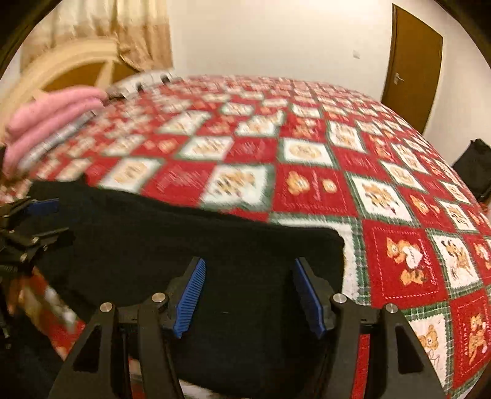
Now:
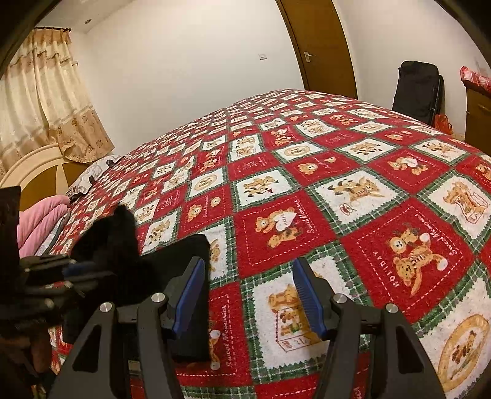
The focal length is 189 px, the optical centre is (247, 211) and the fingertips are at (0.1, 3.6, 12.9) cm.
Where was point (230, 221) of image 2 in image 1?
[359, 226]
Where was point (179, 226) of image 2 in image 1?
[275, 193]
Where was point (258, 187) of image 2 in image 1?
[379, 198]
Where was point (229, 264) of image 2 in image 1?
[361, 287]
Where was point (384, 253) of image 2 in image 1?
[467, 326]
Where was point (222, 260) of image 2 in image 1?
[350, 276]
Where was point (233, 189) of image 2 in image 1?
[349, 182]
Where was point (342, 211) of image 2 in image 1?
[451, 274]
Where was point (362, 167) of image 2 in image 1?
[458, 234]
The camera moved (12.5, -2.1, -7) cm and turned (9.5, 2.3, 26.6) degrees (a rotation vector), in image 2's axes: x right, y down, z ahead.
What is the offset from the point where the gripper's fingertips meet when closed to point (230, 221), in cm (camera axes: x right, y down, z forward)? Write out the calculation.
In image 1: (359, 226)
Lens distortion: too large to triangulate
Depth ≈ 23.8 cm
Right of the camera = (x − centre x) × depth / focal length = (230 − 247) × 23.8 / 189 = -2.1 cm
Down from the camera = (y − centre y) × depth / focal length = (221 − 211) × 23.8 / 189 = 1.3 cm
From the fingertips = (right, down, depth) − fingertips = (-2.1, 1.3, 23.8) − (0.1, 3.6, 12.9) = (-2.2, -2.3, 10.9) cm
Would closing now pinch that exact spot? no
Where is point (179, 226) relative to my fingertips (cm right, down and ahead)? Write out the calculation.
In image 1: (275, 193)
Lens distortion: small
Without the rotation = (275, 193) rotated by (-9.5, -2.3, -26.6) degrees = (264, 215)
Shift in x = 264 − 179 = 85 px
Pixels from centre = 264 − 247 = 17 px
Depth = (focal length × move right − pixels from centre × move ahead) / shift = (189 × 12.5 − 17 × (-7)) / 85 = (2362.5 − (-119)) / 85 = 2481.5 / 85 = 29.2 cm
Right of the camera ≈ -11.0 cm
Down from the camera ≈ 2.6 cm
From the fingertips = (right, down, depth) − fingertips = (-11.0, 2.6, 29.2) − (0.1, 3.6, 12.9) = (-11.1, -1.0, 16.3) cm
Would closing now pinch that exact spot? no
